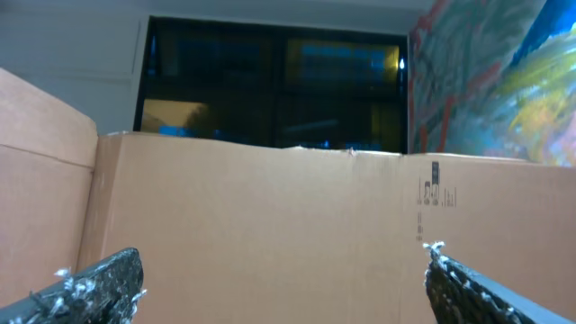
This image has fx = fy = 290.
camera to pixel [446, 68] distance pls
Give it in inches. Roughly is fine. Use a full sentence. From the viewpoint of this photo, pixel [446, 68] is 79 inches away.
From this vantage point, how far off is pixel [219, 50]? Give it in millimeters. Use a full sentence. Pixel [219, 50] has a depth from the camera of 2721 millimeters.
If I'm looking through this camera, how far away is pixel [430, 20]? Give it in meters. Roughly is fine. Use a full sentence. Looking through the camera, pixel [430, 20] is about 2.31 meters away.
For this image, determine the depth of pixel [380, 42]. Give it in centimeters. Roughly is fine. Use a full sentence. From where the picture was taken, pixel [380, 42] is about 278 centimeters away.
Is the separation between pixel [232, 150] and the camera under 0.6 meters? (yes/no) no
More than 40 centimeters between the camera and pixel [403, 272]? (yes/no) yes
